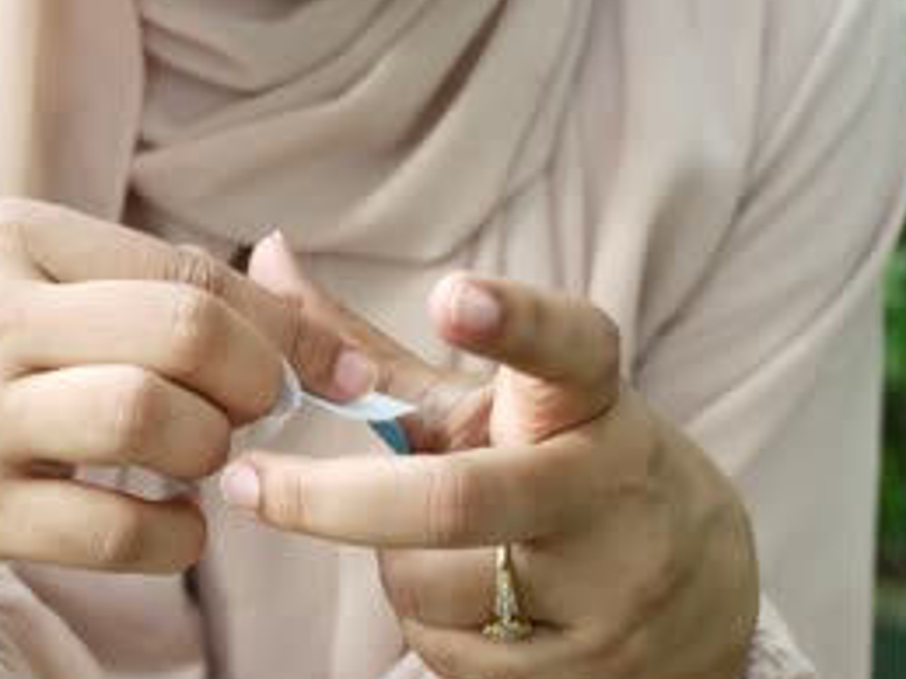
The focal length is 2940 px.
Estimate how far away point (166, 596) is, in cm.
67.7
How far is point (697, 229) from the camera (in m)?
0.65
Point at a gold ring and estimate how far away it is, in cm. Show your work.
Location: (505, 603)
Endpoints: (501, 547), (508, 638)
Span in the image = √((508 − 501)² + (638 − 547)²) = 91 px
True span ≈ 1.7 cm
Distance from the camera = focal length × true span ÷ span in the image = 2940 × 1.7 ÷ 91 = 54.9 cm
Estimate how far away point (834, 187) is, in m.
0.65
